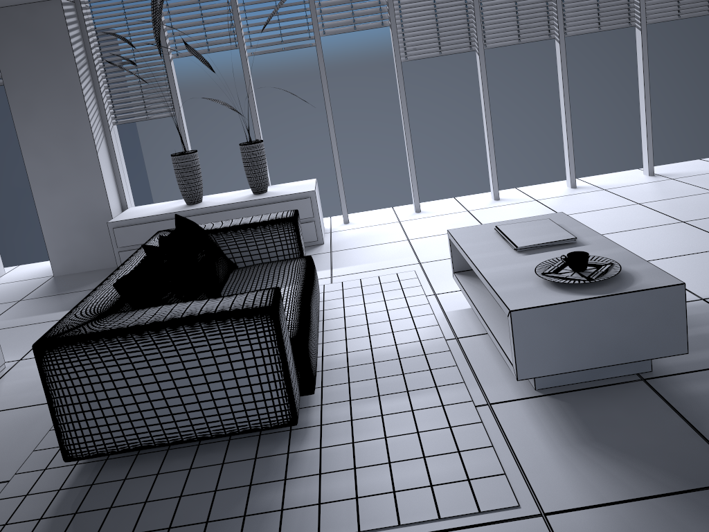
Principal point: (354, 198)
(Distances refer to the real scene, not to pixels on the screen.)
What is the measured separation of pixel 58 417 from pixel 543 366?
5.86ft

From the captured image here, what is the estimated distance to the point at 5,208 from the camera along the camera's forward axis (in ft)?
39.0

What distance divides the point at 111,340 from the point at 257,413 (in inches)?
23.1

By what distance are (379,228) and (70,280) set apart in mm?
2598

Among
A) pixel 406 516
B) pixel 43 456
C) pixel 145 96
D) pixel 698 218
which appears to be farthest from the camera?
pixel 145 96

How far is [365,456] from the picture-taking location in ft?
7.01

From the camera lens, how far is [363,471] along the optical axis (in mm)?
2059

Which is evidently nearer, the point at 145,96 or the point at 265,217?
the point at 265,217

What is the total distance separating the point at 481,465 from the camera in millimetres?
1996

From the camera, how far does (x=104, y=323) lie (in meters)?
2.25

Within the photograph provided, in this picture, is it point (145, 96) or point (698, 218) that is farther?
point (145, 96)

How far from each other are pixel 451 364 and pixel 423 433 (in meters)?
0.52

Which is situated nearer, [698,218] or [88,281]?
[698,218]

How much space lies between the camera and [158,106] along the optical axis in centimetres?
537

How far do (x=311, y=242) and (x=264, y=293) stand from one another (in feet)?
8.64

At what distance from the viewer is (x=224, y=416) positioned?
2249mm

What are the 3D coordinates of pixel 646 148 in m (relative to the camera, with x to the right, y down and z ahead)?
(2.64, -0.45, 5.53)

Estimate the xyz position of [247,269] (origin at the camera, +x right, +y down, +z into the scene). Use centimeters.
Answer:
(-62, 41, 353)

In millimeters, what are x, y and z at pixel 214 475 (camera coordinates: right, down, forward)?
(-496, 982, 2160)

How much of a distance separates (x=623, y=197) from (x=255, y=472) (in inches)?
155

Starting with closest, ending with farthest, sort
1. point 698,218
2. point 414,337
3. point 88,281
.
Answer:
point 414,337, point 698,218, point 88,281

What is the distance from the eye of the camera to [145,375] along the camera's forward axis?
2204 mm

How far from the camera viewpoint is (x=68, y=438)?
7.34ft
